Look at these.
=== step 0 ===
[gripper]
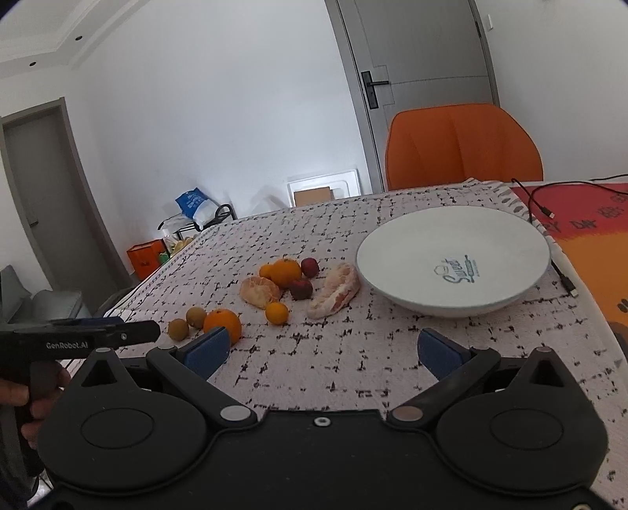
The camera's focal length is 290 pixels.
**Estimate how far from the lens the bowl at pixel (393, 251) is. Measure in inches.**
13 in

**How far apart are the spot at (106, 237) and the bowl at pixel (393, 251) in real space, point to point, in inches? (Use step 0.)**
114 in

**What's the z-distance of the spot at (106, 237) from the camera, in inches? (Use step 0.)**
89 in

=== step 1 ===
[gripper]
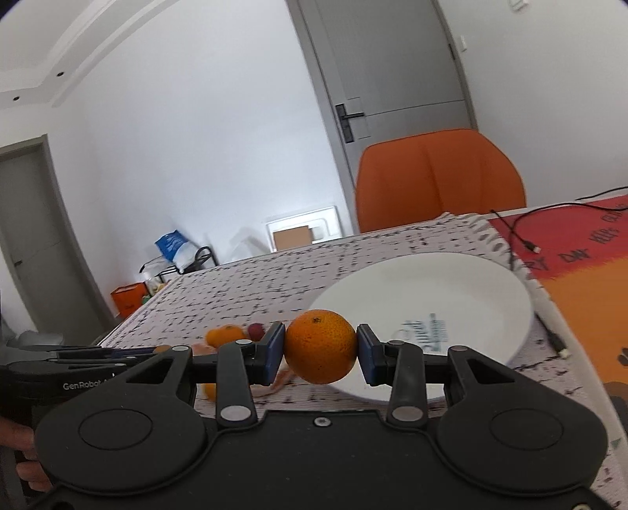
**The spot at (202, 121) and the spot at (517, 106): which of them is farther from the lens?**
the spot at (202, 121)

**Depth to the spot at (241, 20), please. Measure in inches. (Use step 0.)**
54 in

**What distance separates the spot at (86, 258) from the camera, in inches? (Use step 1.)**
90 in

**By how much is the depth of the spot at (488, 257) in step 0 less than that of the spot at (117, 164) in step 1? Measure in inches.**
61 in

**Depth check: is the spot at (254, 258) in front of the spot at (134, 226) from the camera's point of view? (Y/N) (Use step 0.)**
Y

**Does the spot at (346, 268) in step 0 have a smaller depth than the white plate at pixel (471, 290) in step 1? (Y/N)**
N

